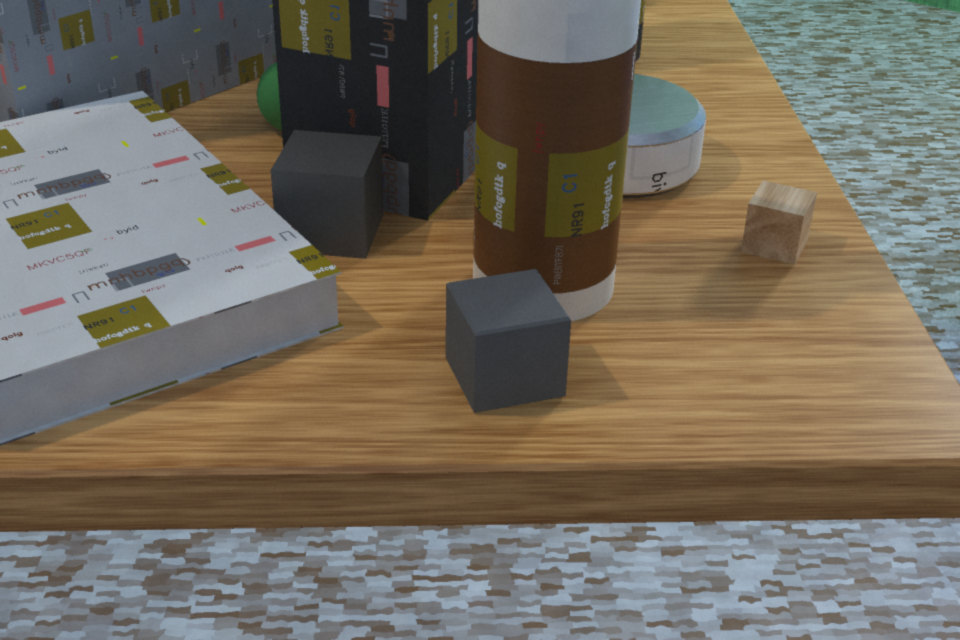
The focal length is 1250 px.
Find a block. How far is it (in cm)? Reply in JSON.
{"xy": [778, 222], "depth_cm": 56.7}
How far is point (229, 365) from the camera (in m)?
0.50
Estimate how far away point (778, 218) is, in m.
0.57
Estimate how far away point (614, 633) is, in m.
1.60
